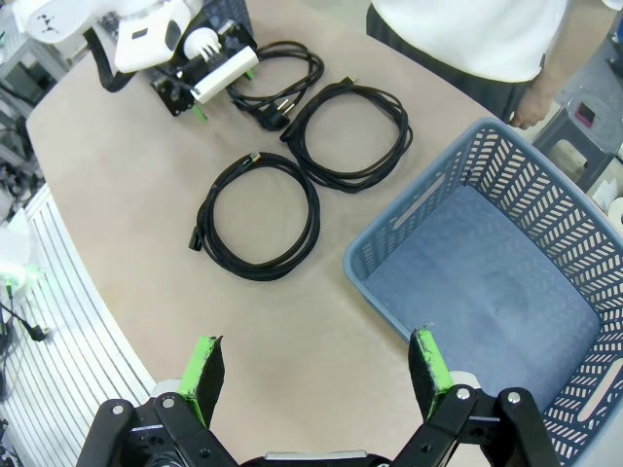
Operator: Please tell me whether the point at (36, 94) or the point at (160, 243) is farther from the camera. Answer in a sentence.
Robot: Between the point at (36, 94) and the point at (160, 243), the one lying at greater depth is the point at (36, 94).
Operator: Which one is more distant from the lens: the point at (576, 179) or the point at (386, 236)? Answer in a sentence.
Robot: Measured from the camera, the farther of the point at (576, 179) and the point at (386, 236) is the point at (576, 179).
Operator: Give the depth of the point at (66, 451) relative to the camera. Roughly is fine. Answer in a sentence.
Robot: The scene depth at the point at (66, 451) is 20 inches.
